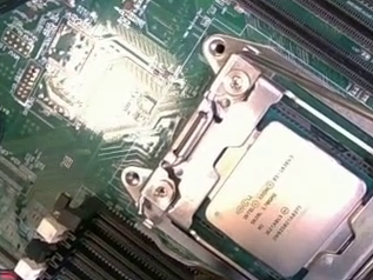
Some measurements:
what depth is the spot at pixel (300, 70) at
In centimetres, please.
15.0 cm
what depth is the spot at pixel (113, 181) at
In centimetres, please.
17.5 cm
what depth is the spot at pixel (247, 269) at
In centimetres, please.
16.5 cm
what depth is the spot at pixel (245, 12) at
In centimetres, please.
15.4 cm
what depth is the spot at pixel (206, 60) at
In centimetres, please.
16.0 cm
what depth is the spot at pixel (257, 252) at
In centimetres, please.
15.7 cm
